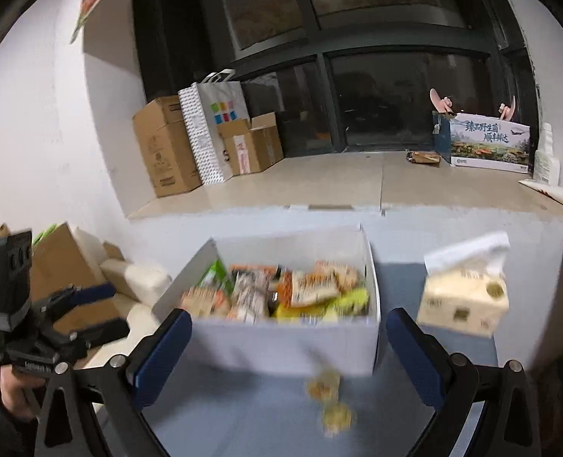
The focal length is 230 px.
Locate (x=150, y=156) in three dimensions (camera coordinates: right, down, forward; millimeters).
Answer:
(-539, -306, 823)

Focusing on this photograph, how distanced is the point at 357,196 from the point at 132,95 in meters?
1.004

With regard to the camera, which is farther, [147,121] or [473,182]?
[147,121]

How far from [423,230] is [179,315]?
0.413m

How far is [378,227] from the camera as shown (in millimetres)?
408

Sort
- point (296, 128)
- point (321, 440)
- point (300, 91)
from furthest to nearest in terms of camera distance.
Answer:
point (296, 128) > point (300, 91) > point (321, 440)

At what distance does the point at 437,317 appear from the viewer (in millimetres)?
259

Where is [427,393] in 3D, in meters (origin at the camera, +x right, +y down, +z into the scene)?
(0.053, 0.058, 0.056)

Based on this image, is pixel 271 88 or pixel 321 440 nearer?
pixel 321 440

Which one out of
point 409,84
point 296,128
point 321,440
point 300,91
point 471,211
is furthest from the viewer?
point 296,128

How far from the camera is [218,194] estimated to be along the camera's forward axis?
2.277 ft

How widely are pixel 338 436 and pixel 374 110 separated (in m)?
0.960

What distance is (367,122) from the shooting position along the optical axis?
81.0 cm

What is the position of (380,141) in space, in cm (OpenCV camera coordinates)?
(38.7, -35.1, 82.5)

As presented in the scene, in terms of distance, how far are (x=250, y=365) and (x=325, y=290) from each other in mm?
145

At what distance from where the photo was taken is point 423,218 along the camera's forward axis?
0.361m

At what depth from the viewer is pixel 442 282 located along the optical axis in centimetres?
25.1

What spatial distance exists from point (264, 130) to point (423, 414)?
0.928 meters

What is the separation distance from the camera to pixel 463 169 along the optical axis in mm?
482

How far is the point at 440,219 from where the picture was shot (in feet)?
1.134

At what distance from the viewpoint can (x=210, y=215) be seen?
1.882 feet

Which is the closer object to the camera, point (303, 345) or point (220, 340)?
point (303, 345)

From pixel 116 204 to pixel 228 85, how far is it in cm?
67.3
